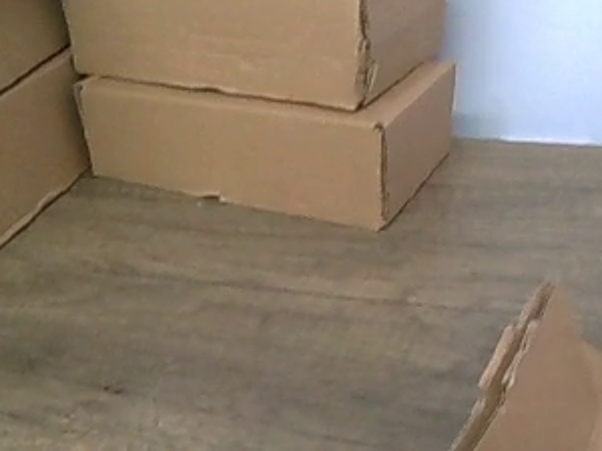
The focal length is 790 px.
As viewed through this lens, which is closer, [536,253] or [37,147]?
[536,253]

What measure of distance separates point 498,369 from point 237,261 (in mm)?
190

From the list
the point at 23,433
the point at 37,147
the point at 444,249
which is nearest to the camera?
the point at 23,433

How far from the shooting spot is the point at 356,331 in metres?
0.311

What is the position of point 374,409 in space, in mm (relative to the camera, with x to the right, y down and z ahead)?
(26, 65, 271)

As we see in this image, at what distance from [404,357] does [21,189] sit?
0.226m

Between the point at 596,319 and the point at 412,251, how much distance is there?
8.9 cm

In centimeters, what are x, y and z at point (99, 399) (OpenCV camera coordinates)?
(-7.5, 6.5, 28.7)

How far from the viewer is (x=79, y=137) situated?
0.453 m

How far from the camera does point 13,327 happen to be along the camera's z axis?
33.2cm

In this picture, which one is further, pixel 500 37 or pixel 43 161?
pixel 500 37

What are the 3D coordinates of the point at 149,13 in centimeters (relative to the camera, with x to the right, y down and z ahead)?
(-7.6, -10.6, 40.8)

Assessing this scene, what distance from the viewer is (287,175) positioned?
0.389 metres

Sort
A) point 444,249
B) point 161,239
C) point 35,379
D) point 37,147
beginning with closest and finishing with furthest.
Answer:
point 35,379, point 444,249, point 161,239, point 37,147

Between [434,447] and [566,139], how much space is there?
0.291 metres

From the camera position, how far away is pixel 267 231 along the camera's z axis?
385 mm

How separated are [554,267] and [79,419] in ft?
0.680

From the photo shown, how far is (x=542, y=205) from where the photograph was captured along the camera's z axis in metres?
0.388

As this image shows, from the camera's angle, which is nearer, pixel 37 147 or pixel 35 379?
pixel 35 379

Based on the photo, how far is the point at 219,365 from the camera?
0.300m

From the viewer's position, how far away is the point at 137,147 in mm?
431

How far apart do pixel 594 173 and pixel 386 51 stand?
13.3cm

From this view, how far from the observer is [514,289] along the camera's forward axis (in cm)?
32.8
